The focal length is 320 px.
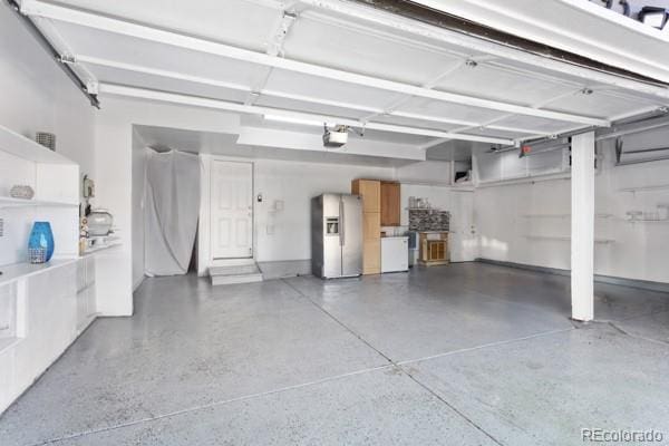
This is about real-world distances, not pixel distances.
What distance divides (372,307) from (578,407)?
258 centimetres

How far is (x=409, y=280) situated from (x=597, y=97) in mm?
4246

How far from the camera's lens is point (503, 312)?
416 cm

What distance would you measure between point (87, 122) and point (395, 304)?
4512 millimetres

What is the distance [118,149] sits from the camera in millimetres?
4023

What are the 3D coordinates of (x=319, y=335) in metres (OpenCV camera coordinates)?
(-0.16, 1.19, 3.36)

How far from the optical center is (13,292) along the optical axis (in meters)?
2.19

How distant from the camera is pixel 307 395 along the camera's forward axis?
86.8 inches

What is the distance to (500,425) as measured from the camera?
6.18ft

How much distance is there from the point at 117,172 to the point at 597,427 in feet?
16.9

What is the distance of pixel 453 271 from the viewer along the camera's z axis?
7.47m

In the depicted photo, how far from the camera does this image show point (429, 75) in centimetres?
252

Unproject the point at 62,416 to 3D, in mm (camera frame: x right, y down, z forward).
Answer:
(-1683, 1199, 1965)

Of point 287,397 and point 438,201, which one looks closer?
point 287,397

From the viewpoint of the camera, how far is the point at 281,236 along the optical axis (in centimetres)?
704

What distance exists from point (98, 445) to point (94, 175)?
10.9ft

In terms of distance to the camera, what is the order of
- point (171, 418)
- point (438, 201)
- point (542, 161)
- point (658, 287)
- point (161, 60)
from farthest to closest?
point (438, 201) > point (542, 161) > point (658, 287) > point (161, 60) > point (171, 418)

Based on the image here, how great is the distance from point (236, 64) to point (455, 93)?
1.89m

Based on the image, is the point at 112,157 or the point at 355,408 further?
the point at 112,157

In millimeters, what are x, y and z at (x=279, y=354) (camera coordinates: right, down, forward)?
(-502, 1193, 2885)

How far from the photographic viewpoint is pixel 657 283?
5.39 meters

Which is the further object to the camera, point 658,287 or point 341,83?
point 658,287

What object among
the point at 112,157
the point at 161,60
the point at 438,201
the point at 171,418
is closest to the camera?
the point at 171,418
